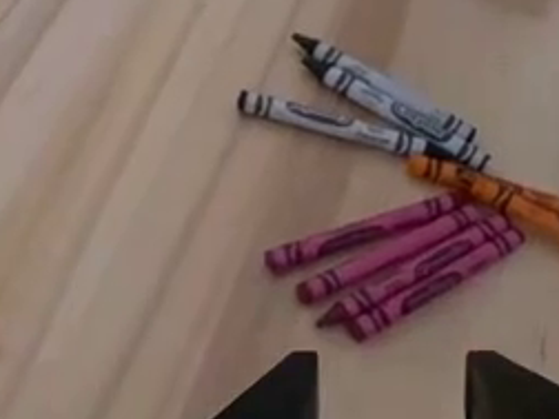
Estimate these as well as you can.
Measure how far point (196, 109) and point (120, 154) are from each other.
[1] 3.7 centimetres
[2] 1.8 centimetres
[1] 3.7 centimetres

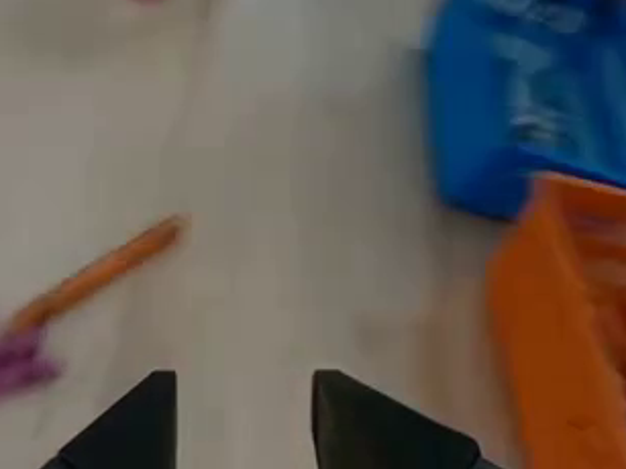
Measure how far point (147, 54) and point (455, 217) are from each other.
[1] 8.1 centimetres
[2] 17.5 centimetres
[2] 17.5 centimetres

